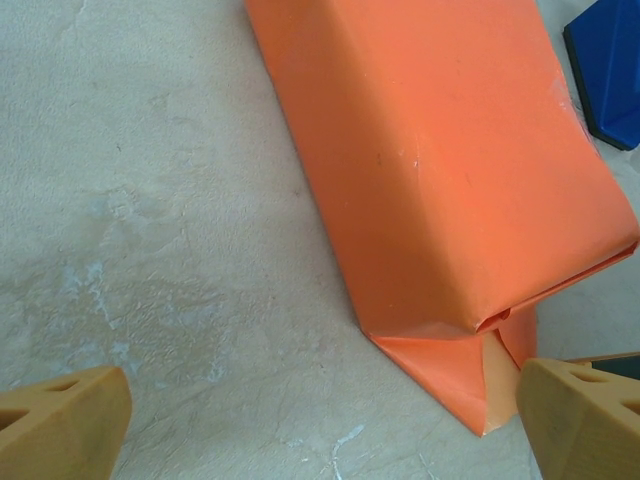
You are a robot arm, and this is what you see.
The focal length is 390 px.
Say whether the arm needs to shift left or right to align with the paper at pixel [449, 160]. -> right
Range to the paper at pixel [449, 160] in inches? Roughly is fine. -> 6
